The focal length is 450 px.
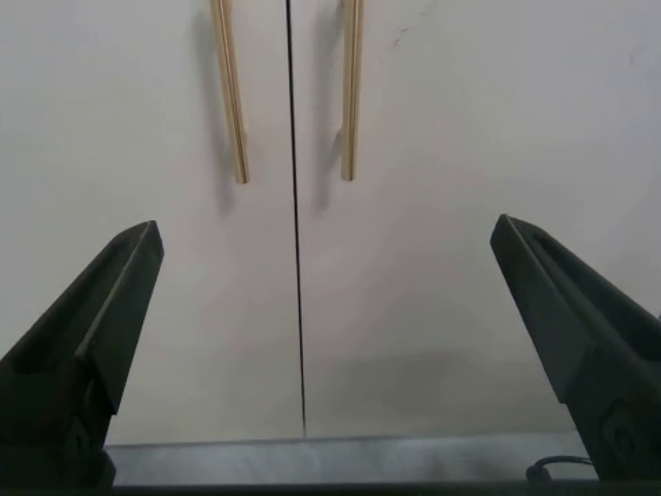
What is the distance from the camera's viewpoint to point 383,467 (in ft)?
2.261

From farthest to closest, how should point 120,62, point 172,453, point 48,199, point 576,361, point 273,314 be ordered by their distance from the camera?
point 172,453 → point 273,314 → point 48,199 → point 120,62 → point 576,361

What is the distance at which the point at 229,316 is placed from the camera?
428 mm

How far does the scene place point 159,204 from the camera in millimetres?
338

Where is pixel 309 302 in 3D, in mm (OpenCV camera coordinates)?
(-22, 52, 426)

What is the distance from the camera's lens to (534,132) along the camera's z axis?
0.330m

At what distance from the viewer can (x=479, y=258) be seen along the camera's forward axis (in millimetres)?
407

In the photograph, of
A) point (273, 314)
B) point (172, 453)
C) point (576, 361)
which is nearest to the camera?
point (576, 361)

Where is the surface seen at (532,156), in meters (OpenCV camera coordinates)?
(0.149, -0.068, 0.343)

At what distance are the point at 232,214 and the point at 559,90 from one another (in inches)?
9.80

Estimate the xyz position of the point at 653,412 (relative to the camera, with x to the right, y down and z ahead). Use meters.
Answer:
(0.052, 0.026, 0.074)

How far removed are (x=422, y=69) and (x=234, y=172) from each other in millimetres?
140

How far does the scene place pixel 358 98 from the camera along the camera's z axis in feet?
0.923

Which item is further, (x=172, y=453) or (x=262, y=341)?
(x=172, y=453)

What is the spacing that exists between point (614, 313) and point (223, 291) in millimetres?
350

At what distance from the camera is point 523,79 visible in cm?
30.3

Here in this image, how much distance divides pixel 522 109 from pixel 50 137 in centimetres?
32.7

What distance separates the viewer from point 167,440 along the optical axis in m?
0.576

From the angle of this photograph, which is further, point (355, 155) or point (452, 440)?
point (452, 440)

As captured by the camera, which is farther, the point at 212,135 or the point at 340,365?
the point at 340,365

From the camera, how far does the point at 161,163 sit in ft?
1.036

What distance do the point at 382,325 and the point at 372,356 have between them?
5.1 centimetres

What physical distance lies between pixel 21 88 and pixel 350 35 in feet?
0.693
